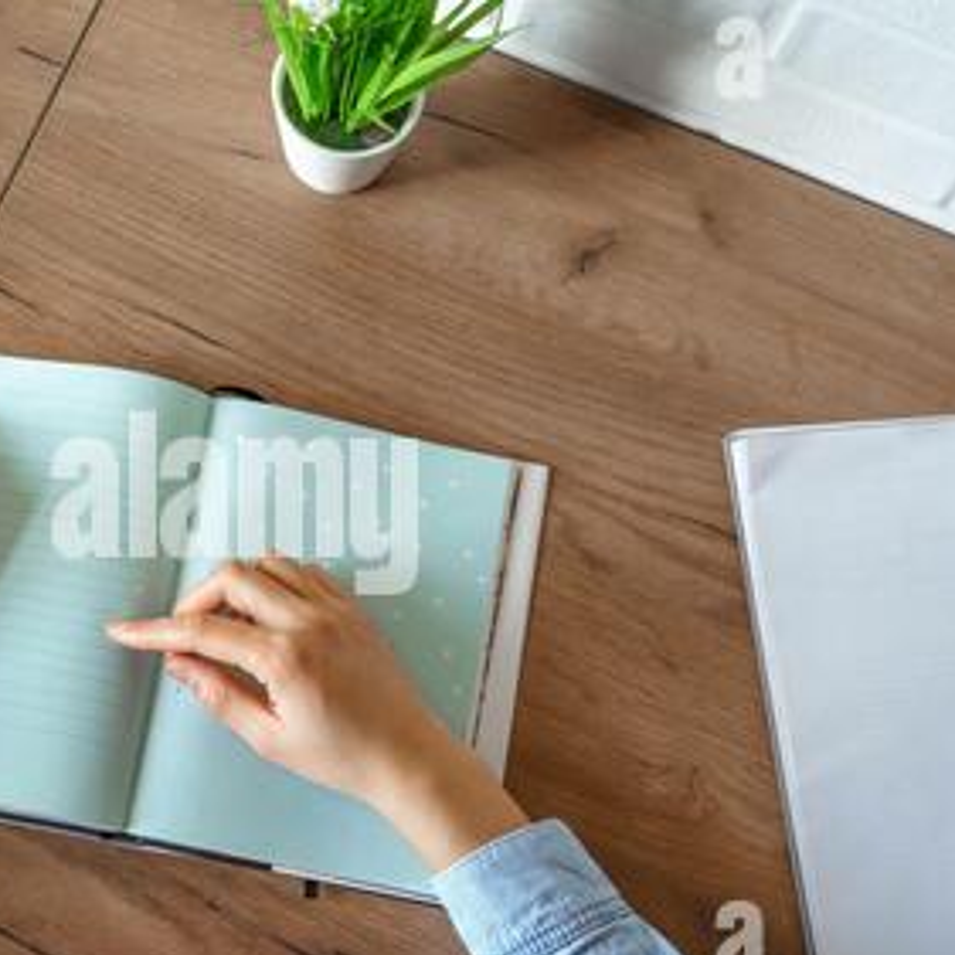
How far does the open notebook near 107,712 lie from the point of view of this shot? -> 79.5 centimetres from the camera.
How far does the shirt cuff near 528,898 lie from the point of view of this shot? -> 76.1 centimetres from the camera.
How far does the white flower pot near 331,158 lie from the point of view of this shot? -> 85.4 centimetres from the camera.
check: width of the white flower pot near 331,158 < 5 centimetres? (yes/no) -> no
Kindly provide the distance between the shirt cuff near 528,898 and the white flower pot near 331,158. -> Around 37.3 centimetres, point to point.
